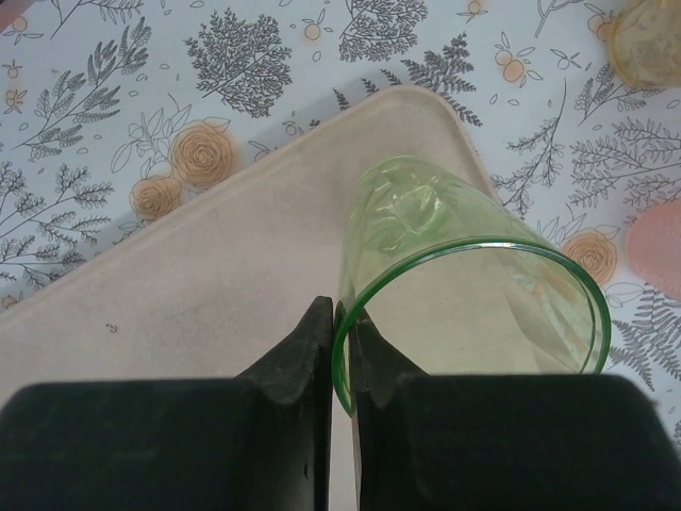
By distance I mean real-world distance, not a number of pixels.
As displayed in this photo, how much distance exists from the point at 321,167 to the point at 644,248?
0.20 metres

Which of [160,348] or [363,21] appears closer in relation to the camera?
[363,21]

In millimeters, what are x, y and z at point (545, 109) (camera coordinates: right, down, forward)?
(127, -90, 252)

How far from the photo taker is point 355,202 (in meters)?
0.25

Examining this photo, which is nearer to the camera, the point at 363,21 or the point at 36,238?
the point at 363,21

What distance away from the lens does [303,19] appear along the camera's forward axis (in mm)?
242

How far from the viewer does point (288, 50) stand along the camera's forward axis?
245 mm

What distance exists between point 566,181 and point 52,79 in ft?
1.05

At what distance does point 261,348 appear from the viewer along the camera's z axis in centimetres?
27.3

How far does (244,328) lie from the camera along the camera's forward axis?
271 mm

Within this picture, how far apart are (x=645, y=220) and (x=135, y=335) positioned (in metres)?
0.33

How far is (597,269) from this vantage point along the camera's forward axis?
0.27 m

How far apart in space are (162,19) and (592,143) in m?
0.27

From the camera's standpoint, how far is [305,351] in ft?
0.31

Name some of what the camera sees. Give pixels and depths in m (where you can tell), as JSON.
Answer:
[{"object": "green glass", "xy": [468, 289]}, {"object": "pale pink tray", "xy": [193, 277], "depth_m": 0.265}]

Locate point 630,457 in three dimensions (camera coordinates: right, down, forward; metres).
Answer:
(0.022, 0.015, 0.030)

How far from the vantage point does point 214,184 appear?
25.8 cm
